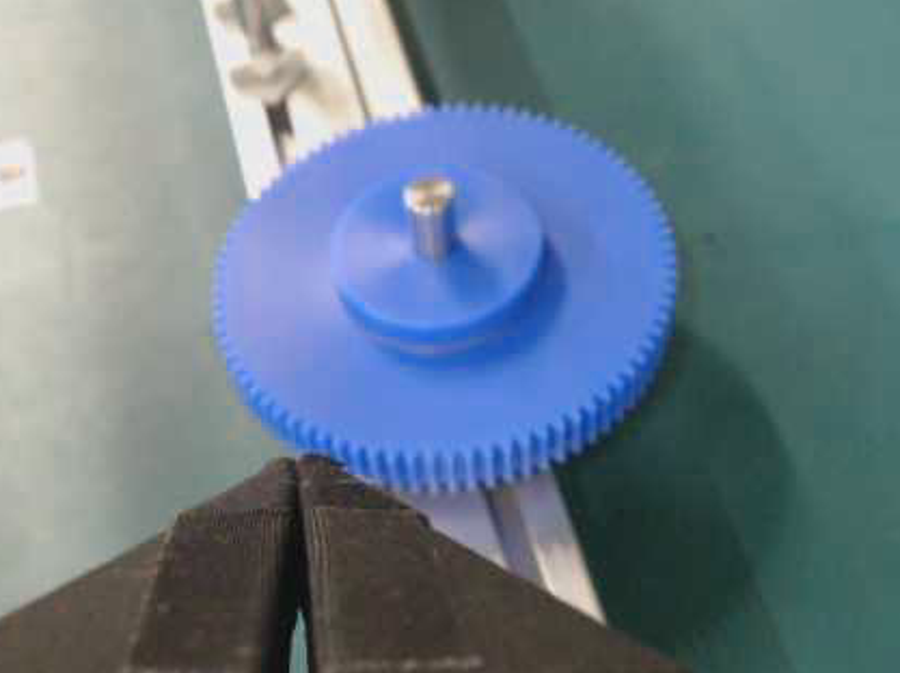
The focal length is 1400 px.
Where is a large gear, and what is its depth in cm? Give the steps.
Location: (462, 369)
Opposite edges: (238, 390), (659, 209)
Size in the image = √((659 - 238)² + (390 - 209)²) = 458 px
Actual size ≈ 11.9 cm
Depth = focal length · actual size / size in the image = 1400 · 11.9 / 458 = 36.4 cm
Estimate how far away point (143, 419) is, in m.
0.421
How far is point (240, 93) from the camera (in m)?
0.445
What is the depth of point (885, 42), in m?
0.455
